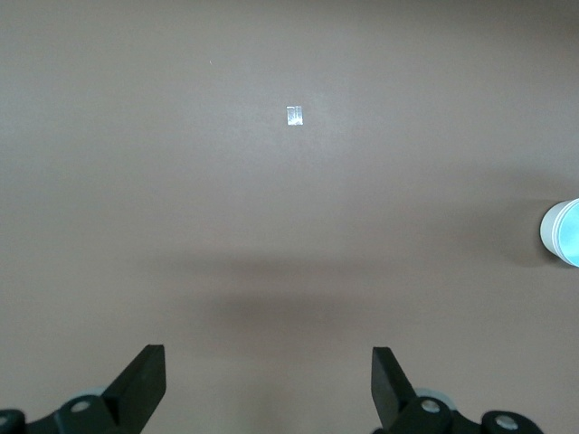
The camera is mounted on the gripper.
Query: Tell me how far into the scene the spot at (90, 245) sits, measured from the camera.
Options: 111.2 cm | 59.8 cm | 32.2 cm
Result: 59.8 cm
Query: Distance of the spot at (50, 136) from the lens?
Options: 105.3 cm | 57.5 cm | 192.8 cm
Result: 57.5 cm
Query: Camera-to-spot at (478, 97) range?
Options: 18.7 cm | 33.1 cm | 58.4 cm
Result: 58.4 cm
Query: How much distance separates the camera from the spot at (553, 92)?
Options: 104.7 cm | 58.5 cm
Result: 58.5 cm
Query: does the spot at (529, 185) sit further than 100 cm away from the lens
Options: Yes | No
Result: No
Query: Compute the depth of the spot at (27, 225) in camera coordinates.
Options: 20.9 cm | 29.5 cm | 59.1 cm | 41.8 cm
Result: 59.1 cm
